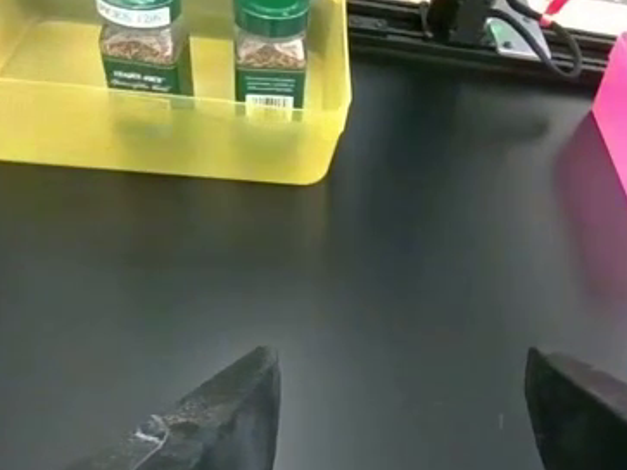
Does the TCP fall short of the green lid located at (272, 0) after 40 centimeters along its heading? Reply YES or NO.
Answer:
NO
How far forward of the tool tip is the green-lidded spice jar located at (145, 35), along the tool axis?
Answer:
23 centimeters
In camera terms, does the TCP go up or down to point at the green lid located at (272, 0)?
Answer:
up
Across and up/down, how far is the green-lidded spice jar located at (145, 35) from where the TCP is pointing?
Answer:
left: 13 centimeters / up: 7 centimeters
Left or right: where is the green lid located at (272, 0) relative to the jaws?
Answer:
left
